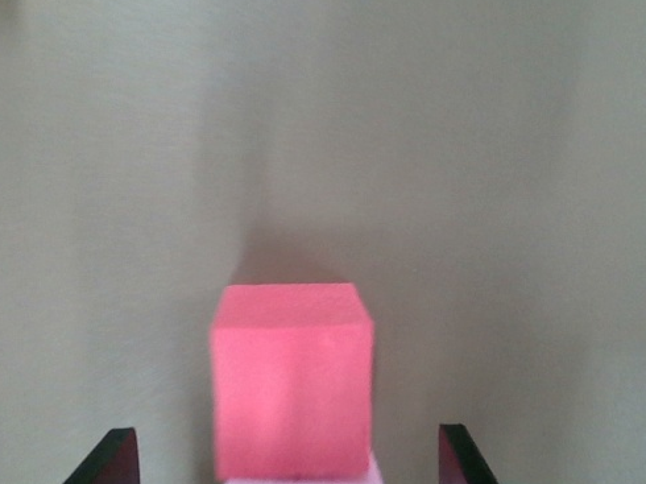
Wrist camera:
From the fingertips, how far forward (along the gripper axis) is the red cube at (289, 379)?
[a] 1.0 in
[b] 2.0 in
[a]
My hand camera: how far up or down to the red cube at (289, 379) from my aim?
0.3 in up
